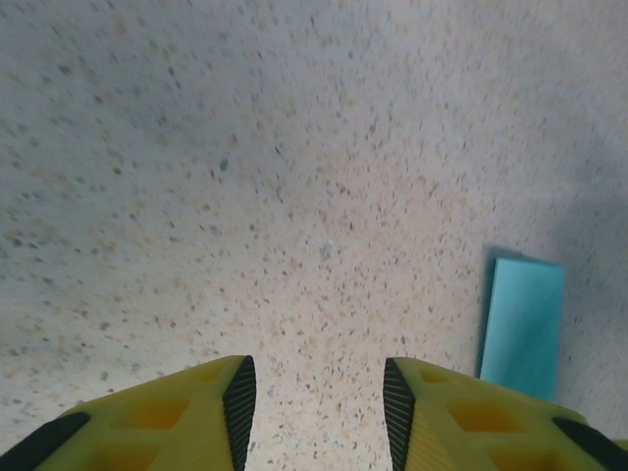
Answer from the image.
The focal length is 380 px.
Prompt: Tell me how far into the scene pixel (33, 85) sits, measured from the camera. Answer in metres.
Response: Depth: 0.129 metres.

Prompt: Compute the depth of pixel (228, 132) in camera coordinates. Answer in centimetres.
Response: Close to 16.4 centimetres.

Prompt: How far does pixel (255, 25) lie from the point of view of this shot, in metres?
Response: I'd say 0.170 metres.

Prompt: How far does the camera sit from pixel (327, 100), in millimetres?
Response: It's about 190 millimetres away.

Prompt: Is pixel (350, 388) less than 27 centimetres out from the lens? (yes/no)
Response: Yes

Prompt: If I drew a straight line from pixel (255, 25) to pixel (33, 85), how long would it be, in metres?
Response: Just about 0.092 metres.

